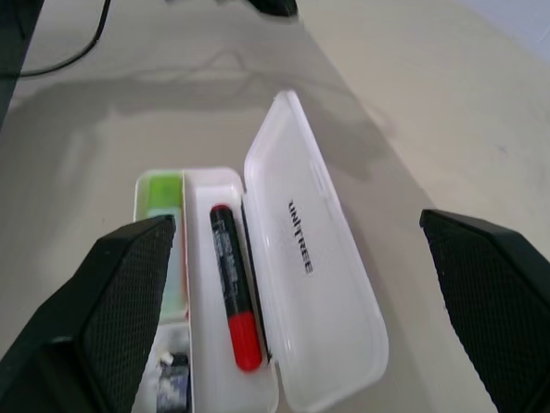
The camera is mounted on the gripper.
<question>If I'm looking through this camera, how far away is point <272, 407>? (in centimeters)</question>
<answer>21.5 centimeters</answer>
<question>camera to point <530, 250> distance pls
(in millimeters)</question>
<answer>72 millimeters</answer>
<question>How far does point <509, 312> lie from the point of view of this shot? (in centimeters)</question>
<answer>6.7 centimeters</answer>
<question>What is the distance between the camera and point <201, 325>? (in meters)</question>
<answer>0.244 meters</answer>
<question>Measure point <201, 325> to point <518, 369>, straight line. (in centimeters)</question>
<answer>20.8 centimeters</answer>
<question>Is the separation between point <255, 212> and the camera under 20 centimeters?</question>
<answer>Nope</answer>
